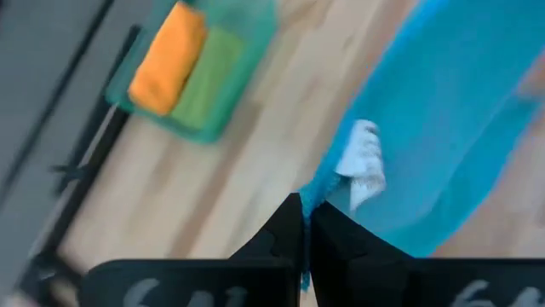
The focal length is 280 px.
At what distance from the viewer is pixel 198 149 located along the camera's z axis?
17.69 inches

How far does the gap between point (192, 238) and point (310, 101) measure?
277mm

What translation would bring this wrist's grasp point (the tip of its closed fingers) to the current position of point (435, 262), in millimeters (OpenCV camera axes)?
(10, -6, -75)

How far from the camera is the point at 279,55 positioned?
44.9 cm

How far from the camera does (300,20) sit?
1.487ft

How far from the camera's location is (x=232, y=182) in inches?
16.77

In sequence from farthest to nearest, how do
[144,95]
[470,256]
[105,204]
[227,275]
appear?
1. [105,204]
2. [144,95]
3. [470,256]
4. [227,275]

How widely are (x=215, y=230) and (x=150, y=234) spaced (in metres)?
0.112

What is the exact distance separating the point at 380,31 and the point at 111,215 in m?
0.527

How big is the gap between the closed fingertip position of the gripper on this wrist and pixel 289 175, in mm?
299

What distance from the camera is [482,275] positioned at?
35 millimetres

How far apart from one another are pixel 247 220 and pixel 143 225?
177 mm

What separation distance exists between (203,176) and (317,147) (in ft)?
0.606

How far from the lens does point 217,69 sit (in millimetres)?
423

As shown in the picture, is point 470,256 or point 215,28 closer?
point 470,256

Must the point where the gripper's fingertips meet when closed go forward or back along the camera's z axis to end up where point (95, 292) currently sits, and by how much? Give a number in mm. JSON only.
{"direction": "back", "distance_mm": 74}

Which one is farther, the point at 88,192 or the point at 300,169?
the point at 88,192

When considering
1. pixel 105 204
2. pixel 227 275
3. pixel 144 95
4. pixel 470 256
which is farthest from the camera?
pixel 105 204

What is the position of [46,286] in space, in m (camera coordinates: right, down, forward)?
(-0.376, 0.213, 0.449)

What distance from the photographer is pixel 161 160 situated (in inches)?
18.14

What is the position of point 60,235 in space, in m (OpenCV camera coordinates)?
(-0.373, 0.138, 0.476)

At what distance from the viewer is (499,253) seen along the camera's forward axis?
334mm

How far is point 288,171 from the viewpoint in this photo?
410 millimetres

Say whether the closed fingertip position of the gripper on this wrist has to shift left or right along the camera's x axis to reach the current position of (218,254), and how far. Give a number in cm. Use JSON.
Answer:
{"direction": "left", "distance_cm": 9.4}

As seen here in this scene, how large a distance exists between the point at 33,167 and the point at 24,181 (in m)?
0.032

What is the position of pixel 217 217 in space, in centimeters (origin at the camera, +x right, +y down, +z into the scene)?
(-8.7, 9.2, 42.1)
